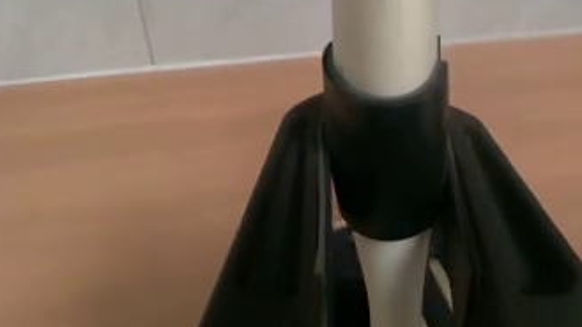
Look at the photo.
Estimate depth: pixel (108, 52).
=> 0.639 m
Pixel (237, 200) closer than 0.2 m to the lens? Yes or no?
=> no
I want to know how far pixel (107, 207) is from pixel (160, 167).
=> 0.061 m
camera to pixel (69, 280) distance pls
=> 0.437 m
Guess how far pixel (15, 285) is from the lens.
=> 0.435 m
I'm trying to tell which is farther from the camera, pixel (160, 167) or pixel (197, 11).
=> pixel (197, 11)
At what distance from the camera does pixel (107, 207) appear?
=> 0.492 m
